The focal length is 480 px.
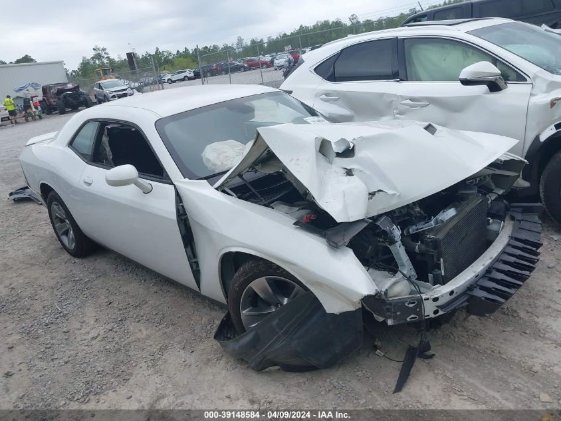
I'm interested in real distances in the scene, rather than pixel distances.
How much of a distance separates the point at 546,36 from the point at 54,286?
562 cm

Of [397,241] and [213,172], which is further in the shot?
[213,172]

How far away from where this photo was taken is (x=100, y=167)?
13.7 feet

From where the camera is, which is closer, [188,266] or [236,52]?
[188,266]

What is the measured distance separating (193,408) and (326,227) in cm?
132

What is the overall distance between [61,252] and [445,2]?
11.3 metres

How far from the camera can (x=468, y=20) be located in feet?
17.5

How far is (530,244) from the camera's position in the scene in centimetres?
309

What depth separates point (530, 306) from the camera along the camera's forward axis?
3294 millimetres

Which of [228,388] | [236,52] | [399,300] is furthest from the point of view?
[236,52]

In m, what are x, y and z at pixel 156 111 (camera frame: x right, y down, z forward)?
(-0.99, -0.79, 3.82)

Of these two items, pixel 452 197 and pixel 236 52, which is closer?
pixel 452 197

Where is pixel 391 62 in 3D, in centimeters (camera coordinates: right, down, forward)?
(122, -162, 526)

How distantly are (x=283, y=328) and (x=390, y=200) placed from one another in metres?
0.96

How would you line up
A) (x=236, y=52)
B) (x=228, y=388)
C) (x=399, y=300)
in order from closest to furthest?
1. (x=399, y=300)
2. (x=228, y=388)
3. (x=236, y=52)

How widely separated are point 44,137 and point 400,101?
163 inches

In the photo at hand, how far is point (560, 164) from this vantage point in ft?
13.2

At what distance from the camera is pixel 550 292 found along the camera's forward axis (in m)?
3.43

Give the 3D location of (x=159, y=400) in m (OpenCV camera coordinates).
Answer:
(-0.74, 1.16, 2.94)

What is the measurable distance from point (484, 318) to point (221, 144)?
2.23 m

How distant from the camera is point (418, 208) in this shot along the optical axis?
294 cm

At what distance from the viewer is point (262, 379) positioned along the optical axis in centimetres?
297

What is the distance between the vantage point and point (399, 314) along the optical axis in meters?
2.46
